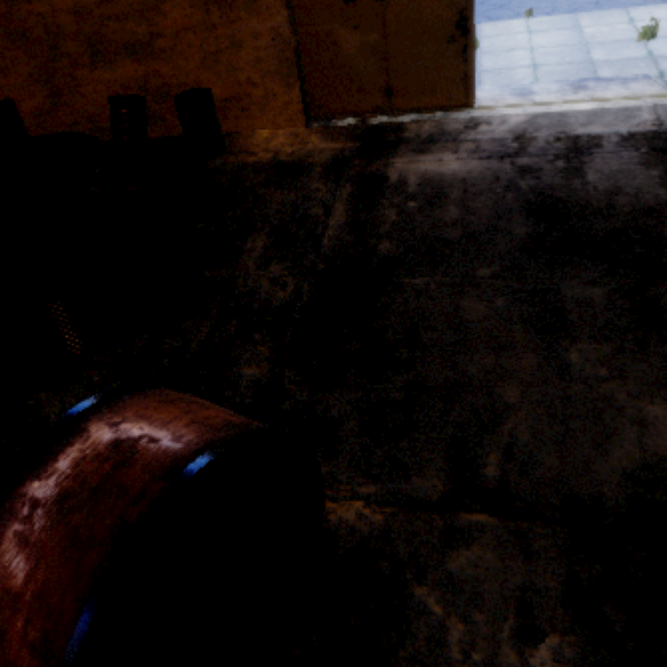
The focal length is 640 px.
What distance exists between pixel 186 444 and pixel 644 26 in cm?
1282

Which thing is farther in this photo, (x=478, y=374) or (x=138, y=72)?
(x=138, y=72)

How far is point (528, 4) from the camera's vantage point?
49.0ft

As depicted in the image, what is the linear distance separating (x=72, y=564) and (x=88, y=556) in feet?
0.27

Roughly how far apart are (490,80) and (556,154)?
395 cm

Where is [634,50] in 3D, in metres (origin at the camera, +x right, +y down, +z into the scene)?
(5.59, -5.35, 11.99)

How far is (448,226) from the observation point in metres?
7.80

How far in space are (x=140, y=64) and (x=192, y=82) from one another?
94 cm

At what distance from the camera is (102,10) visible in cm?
970

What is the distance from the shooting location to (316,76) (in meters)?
10.2

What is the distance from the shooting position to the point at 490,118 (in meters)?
9.82

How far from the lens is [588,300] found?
6525mm

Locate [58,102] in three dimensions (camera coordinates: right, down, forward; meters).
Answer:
(-5.04, -4.25, 11.00)

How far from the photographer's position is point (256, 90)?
33.6ft

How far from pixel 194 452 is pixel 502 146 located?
746cm

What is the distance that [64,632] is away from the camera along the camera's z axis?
2668 millimetres

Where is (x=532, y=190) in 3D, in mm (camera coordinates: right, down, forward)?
(2478, -1845, 8142)

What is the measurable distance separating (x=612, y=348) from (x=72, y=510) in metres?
4.87

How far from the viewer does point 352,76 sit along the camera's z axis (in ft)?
33.2
